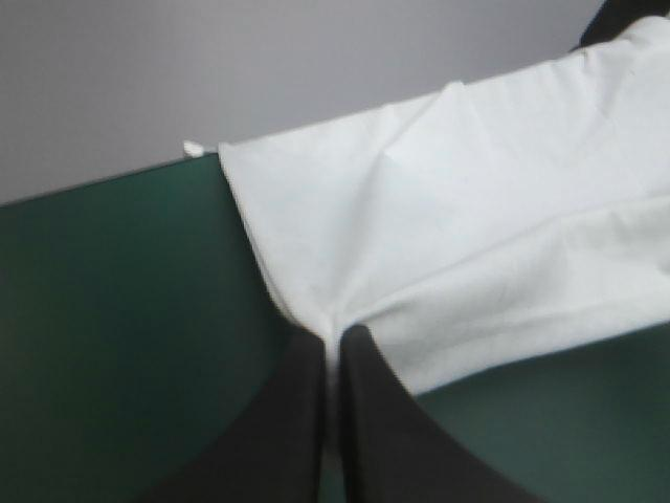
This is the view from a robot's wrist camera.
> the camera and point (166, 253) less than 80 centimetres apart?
Yes
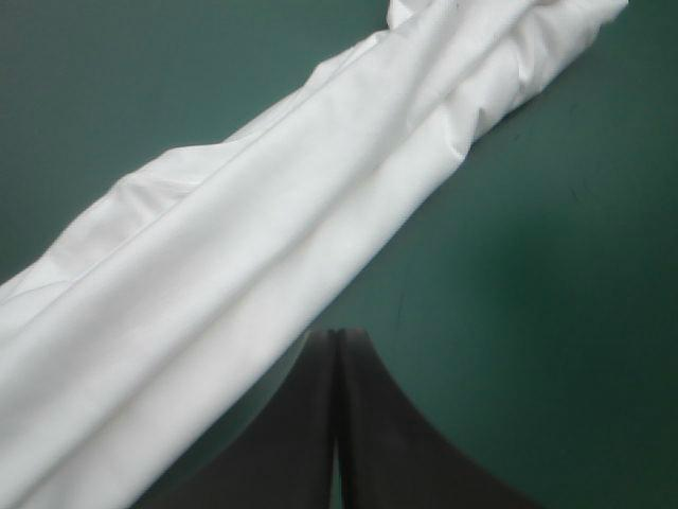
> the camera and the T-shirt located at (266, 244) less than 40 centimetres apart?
Yes
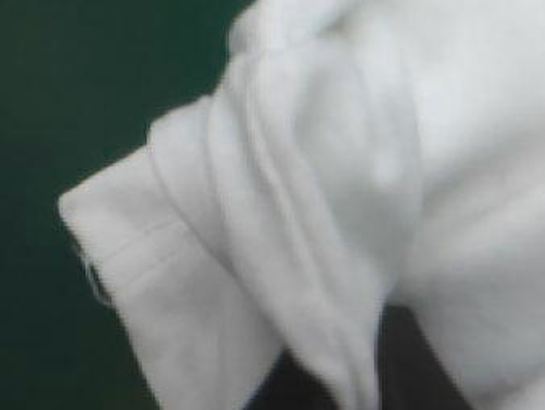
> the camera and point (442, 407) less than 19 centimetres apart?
Yes
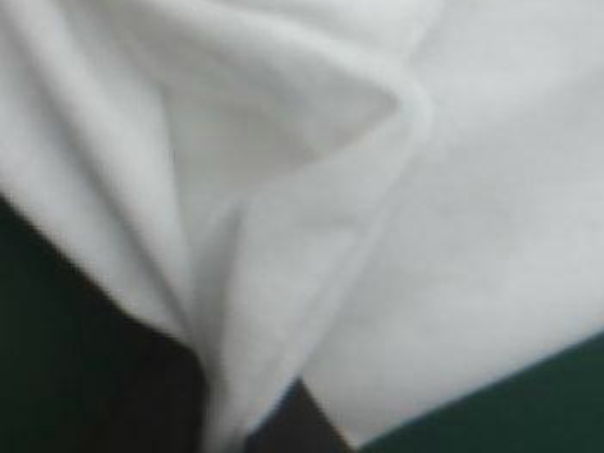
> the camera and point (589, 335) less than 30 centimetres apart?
Yes
